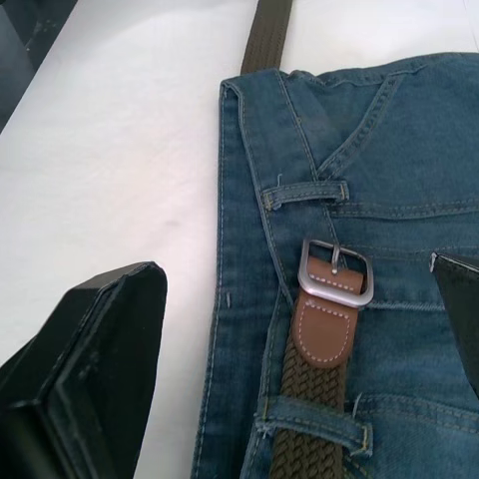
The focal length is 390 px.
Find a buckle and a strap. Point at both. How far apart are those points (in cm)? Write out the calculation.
Buckle: pixel (324, 291), depth ~ 18.4 cm
Strap: pixel (264, 45), depth ~ 33.3 cm
Gap in the image plane ~ 19.3 cm
Depth gap = 33.3 - 18.4 = 14.9 cm
Distance = sqrt(gap in the image plane**2 + depth gap**2) = sqrt(19.3**2 + 14.9**2) = 24.4 cm
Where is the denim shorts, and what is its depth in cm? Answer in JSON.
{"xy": [455, 154], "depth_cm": 28.0}
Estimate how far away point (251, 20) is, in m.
0.368
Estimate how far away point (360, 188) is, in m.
0.254
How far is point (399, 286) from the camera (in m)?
0.211
